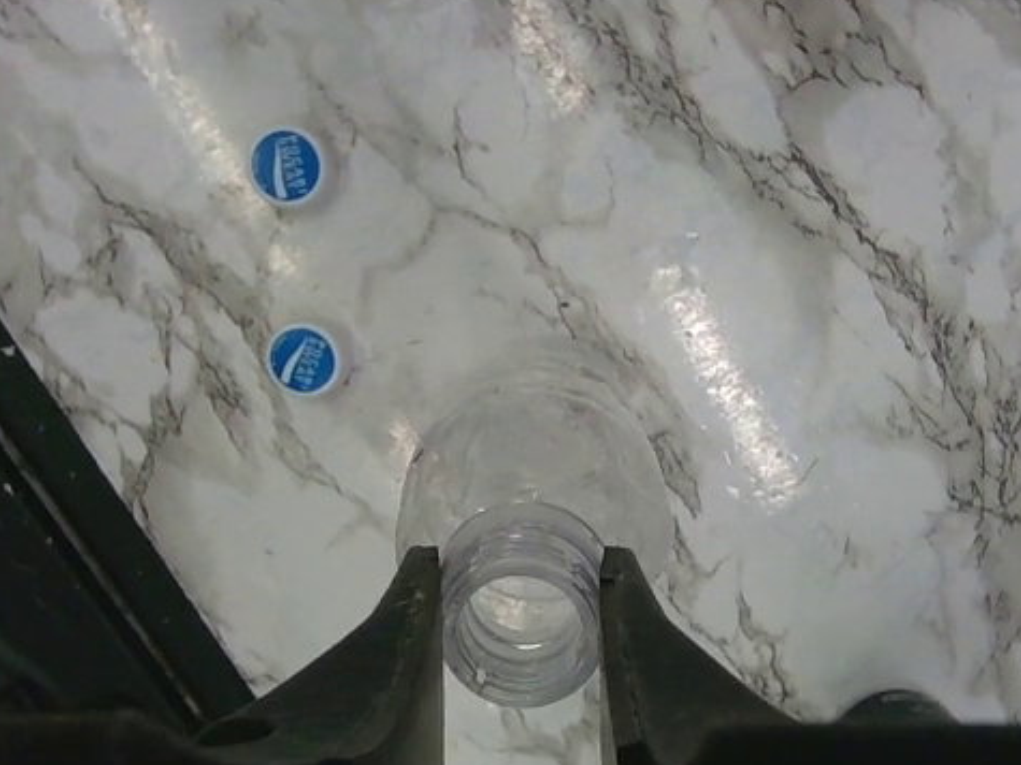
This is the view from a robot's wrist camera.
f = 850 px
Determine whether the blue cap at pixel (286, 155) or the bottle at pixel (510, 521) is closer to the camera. bottle
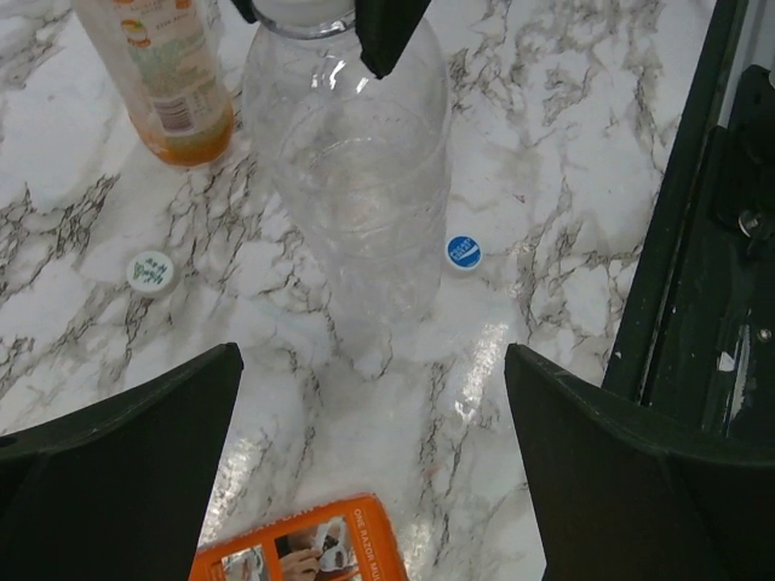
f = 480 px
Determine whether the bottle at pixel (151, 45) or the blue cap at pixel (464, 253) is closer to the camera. bottle
